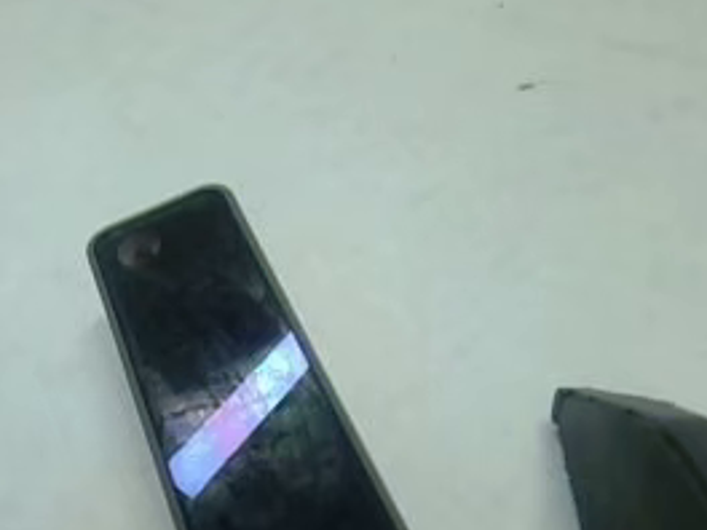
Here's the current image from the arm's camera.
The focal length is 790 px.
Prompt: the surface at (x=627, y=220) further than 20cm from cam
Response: no

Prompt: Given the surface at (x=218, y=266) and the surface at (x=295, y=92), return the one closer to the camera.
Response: the surface at (x=218, y=266)

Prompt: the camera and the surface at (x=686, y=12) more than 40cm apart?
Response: no

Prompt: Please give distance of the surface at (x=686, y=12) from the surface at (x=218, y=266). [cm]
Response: 11.5cm

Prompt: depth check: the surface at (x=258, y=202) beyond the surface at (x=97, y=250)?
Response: yes

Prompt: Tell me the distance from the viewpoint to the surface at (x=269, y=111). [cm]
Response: 18.8cm

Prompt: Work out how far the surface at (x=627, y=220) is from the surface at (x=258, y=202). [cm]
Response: 6.8cm

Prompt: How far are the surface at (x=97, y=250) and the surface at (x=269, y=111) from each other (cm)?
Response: 6.3cm

